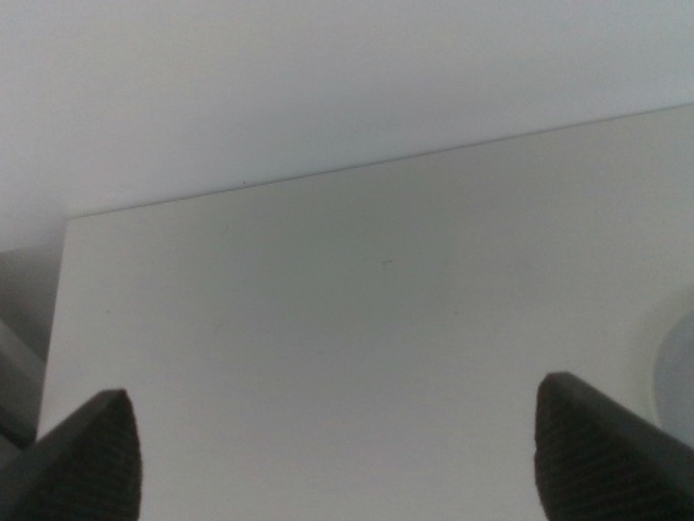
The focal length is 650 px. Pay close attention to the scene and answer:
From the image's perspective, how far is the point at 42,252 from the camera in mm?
661

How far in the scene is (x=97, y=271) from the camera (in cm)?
58.7

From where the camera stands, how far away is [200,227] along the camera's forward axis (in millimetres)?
606

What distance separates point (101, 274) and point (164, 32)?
221 millimetres

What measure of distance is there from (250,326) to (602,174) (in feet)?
1.097

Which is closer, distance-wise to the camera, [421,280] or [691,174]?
[421,280]

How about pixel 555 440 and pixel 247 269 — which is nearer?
pixel 555 440

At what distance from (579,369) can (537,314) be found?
53 mm

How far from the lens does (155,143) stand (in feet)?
1.886

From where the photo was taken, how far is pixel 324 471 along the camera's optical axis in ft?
1.485

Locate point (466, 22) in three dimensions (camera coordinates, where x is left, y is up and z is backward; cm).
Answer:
(-9.4, 18.9, -52.4)

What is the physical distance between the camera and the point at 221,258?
1.904 feet

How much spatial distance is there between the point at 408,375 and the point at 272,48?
0.276 m

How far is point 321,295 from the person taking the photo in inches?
21.35

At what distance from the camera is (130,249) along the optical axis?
0.599 metres

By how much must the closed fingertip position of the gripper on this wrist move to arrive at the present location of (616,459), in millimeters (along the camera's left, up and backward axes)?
(-36, 2, 28)

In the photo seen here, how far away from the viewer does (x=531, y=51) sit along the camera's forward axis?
1.813ft

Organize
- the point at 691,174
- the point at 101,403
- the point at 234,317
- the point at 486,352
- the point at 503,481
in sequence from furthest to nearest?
the point at 691,174 → the point at 234,317 → the point at 486,352 → the point at 503,481 → the point at 101,403

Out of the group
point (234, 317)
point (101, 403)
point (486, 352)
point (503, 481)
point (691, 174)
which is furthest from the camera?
point (691, 174)

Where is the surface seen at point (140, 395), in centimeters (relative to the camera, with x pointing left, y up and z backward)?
(16.0, -10.5, -50.4)

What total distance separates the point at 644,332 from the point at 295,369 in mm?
260

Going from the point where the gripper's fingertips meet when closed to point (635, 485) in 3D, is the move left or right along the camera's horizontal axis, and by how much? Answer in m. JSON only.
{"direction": "right", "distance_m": 0.037}

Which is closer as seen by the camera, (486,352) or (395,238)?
(486,352)

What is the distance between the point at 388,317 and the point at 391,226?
9.5cm

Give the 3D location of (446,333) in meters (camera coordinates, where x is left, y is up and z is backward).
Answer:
(-0.077, -0.057, -0.508)

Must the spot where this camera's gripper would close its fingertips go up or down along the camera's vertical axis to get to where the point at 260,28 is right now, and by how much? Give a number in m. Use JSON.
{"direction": "up", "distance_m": 0.207}

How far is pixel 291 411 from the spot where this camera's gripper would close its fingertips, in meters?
0.375
